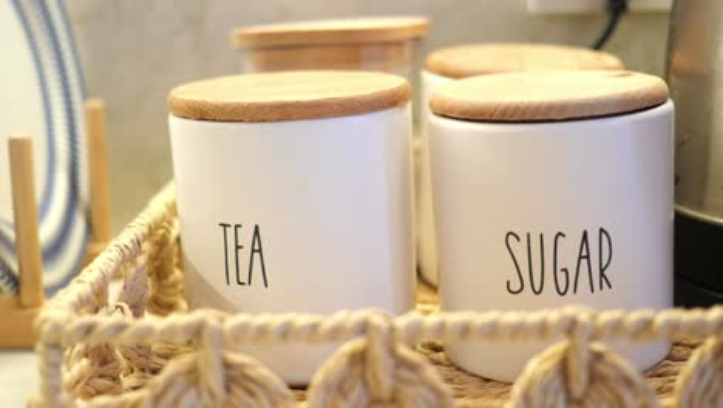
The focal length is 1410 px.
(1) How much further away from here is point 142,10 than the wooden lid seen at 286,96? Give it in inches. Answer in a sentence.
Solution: The range offset of point 142,10 beyond the wooden lid seen at 286,96 is 11.5 inches.
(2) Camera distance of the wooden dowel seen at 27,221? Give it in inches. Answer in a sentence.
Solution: From where the picture was taken, the wooden dowel seen at 27,221 is about 27.9 inches away.
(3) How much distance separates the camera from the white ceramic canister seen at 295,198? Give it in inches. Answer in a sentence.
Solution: The distance between the lens and the white ceramic canister seen at 295,198 is 22.7 inches.
